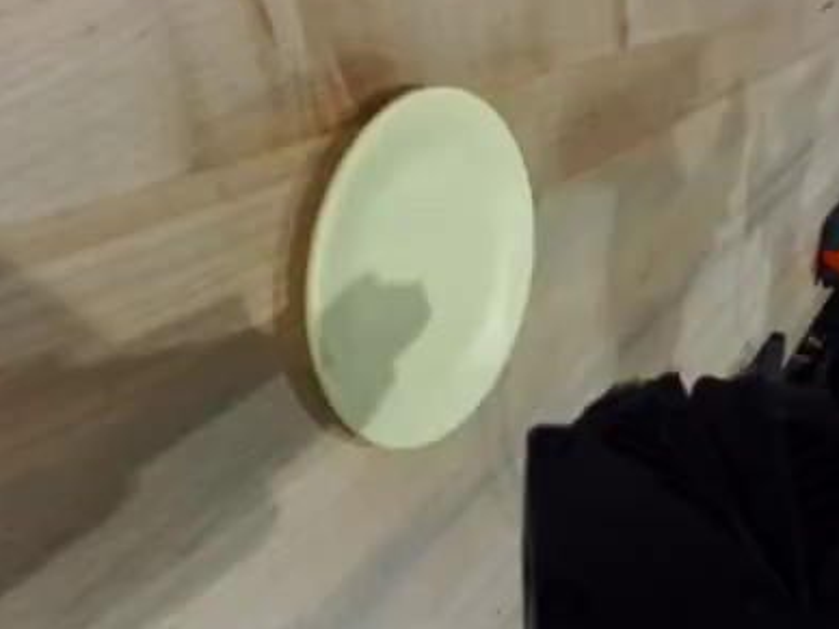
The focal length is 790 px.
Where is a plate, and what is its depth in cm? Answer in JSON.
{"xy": [422, 264], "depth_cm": 25.6}
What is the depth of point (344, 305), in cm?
22.9
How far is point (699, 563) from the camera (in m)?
0.132
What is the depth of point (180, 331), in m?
0.185
